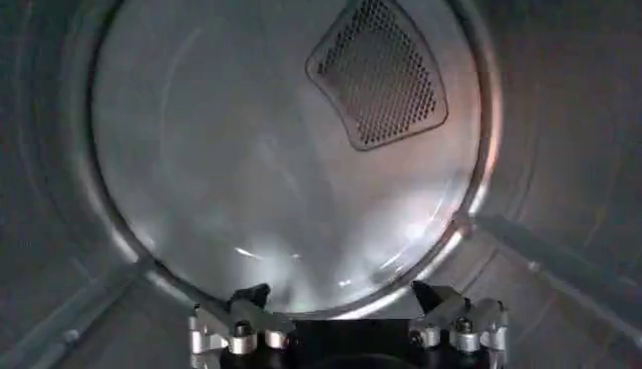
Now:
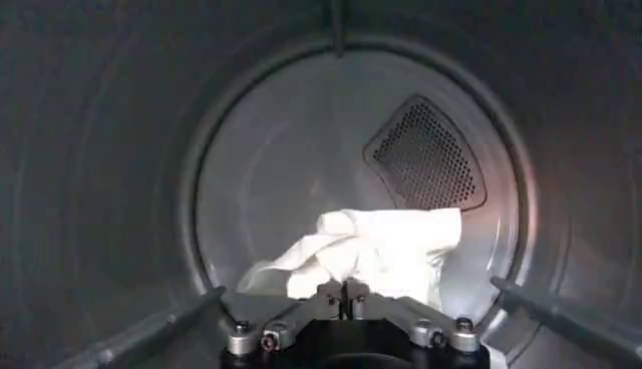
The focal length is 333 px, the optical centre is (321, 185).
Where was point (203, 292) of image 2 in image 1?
[128, 249]
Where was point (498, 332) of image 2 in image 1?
[451, 254]
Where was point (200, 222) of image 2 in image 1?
[105, 168]
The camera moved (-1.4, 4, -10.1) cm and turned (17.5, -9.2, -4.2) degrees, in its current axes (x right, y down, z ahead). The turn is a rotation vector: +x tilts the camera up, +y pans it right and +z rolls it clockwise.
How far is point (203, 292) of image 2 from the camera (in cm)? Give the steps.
In image 1: (128, 249)
Lens distortion: small
With the camera's turn undone = (128, 249) rotated by (-17.5, 9.2, 4.2) degrees = (171, 341)
Disparity in y = 341 - 292 = 49 px
Pixels from centre = 341 - 185 = 156 px
Depth = (focal length · move down - pixels from centre · move ahead) / disparity = (333 · 4 - 156 · (-10.1)) / 49 = (1332 - (-1575.6)) / 49 = 2907.6 / 49 = 59.3 cm
